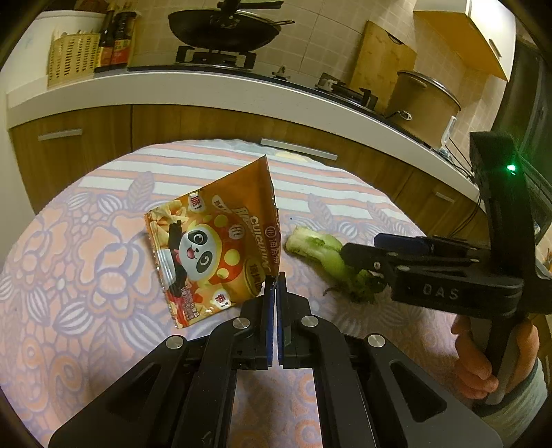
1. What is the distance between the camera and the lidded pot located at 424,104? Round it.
The depth at the lidded pot located at 424,104 is 47 centimeters.
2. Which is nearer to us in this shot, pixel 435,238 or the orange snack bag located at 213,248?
Between pixel 435,238 and the orange snack bag located at 213,248, the one closer to the camera is the orange snack bag located at 213,248.
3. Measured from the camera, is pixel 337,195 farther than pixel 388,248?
Yes.
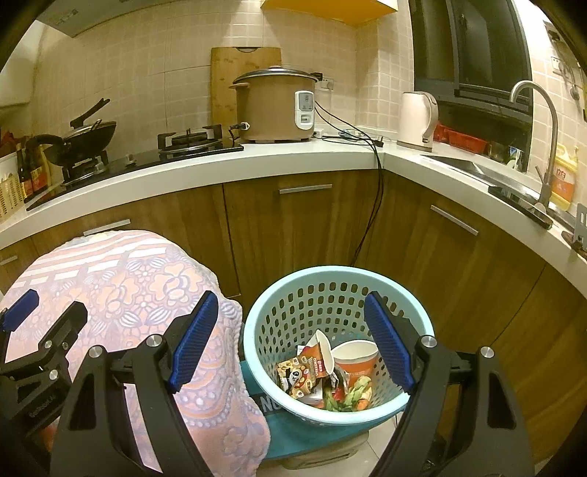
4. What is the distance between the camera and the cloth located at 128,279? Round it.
The depth at the cloth located at 128,279 is 27 centimeters.
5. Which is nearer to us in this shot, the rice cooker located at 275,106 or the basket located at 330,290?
Between the rice cooker located at 275,106 and the basket located at 330,290, the one closer to the camera is the basket.
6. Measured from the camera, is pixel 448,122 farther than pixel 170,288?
Yes.
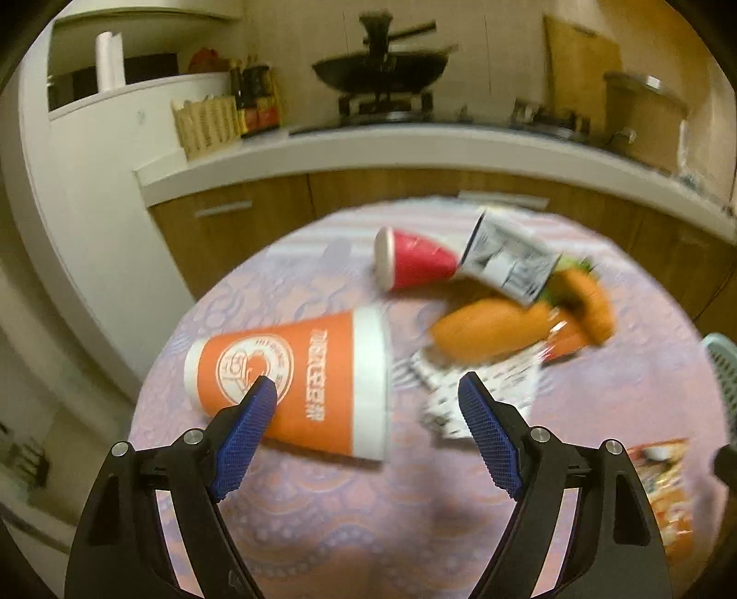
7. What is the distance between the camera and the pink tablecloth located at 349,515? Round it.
The depth at the pink tablecloth located at 349,515 is 12 centimeters.
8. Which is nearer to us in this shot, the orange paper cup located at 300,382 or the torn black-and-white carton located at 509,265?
Between the orange paper cup located at 300,382 and the torn black-and-white carton located at 509,265, the one closer to the camera is the orange paper cup.
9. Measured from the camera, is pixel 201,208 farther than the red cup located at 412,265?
Yes.
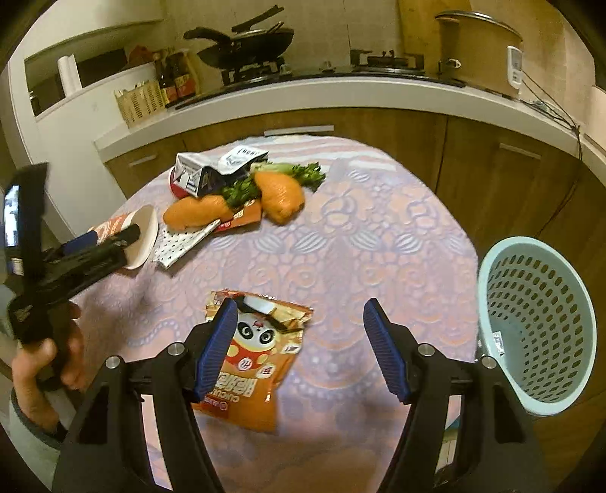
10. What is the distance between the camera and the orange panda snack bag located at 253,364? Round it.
The depth at the orange panda snack bag located at 253,364 is 15 centimeters.
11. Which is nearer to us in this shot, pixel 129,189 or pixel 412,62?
Between pixel 129,189 and pixel 412,62, the one closer to the camera is pixel 412,62.
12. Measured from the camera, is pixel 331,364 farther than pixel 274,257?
No.
